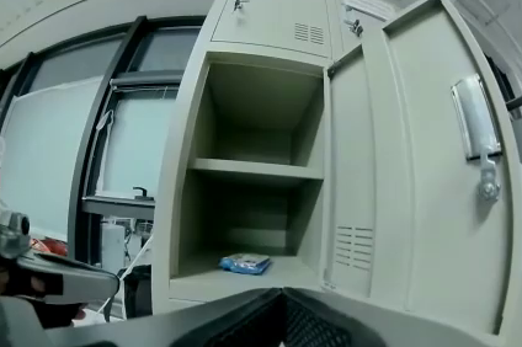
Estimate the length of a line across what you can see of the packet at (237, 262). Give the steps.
Real size ≈ 9.7 cm
Opposite edges: (220, 261), (269, 266)
Apparent size = √((269 - 220)² + (266 - 261)²) = 49 px
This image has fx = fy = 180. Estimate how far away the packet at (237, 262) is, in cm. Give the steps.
Depth = focal length · real size / apparent size = 180 · 9.7 / 49 = 35.6 cm
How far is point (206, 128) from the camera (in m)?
0.492
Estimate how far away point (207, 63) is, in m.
0.306
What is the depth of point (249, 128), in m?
0.705
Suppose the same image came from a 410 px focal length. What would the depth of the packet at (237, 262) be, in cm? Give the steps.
Depth = focal length · real size / apparent size = 410 · 9.7 / 49 = 81.2 cm
